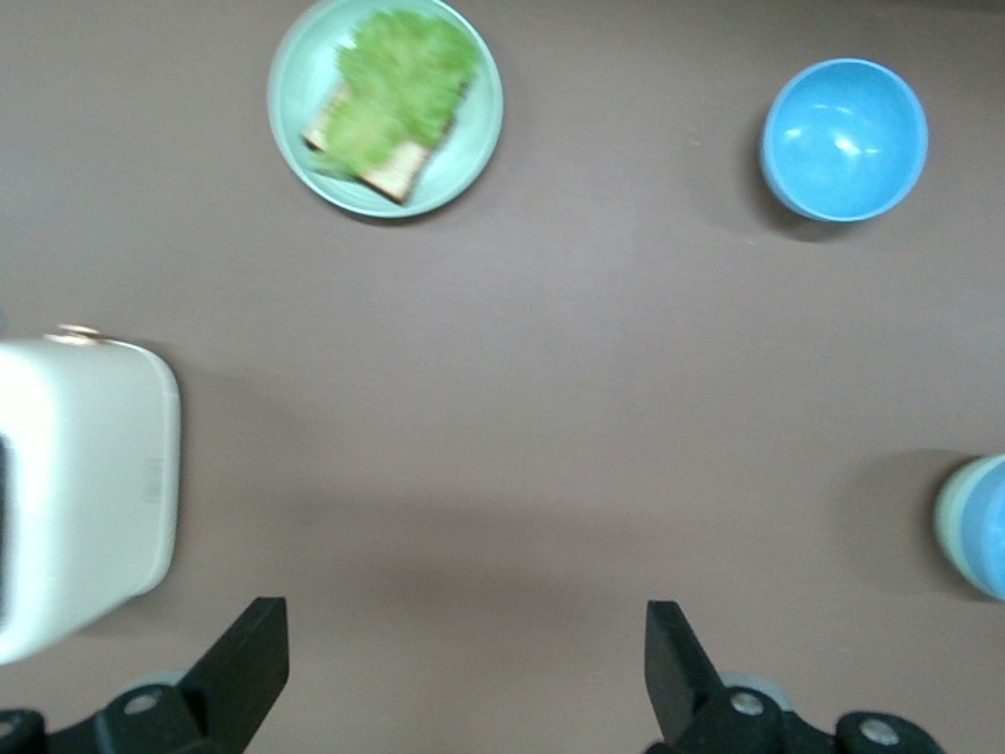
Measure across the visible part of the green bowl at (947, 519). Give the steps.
Actual span ≈ 10.2 cm
Edge pixels: (968, 464), (968, 581)
Apparent span = 581 - 464 = 117 px
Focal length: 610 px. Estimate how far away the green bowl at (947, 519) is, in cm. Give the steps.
Distance = focal length × actual span / apparent span = 610 × 10.2 / 117 = 53.2 cm
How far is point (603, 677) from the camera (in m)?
0.577
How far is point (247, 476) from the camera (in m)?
0.569
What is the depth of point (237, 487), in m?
0.570
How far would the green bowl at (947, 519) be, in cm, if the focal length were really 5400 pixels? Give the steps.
Distance = focal length × actual span / apparent span = 5400 × 10.2 / 117 = 470.8 cm
